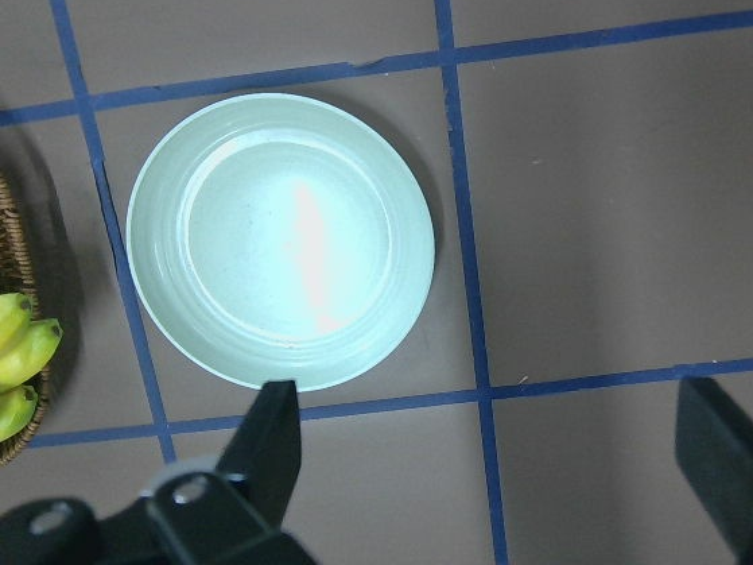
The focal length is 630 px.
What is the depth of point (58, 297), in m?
0.44
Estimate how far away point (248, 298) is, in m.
0.43
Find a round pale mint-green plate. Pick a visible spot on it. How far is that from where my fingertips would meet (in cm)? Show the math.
Where the fingertips would meet: at (487, 392), depth ≈ 15.9 cm
Round pale mint-green plate: at (280, 242), depth ≈ 42.3 cm
Forward = object depth - fingertip depth = 42.3 - 15.9 = 26.4 cm
Right of the fingertips ≈ -12.0 cm
Down from the fingertips ≈ -3.7 cm
Distance = √(forward² + right² + down²) = √(26.4² + (-12.0)² + (-3.7)²) = 29.2 cm
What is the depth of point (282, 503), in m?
0.13
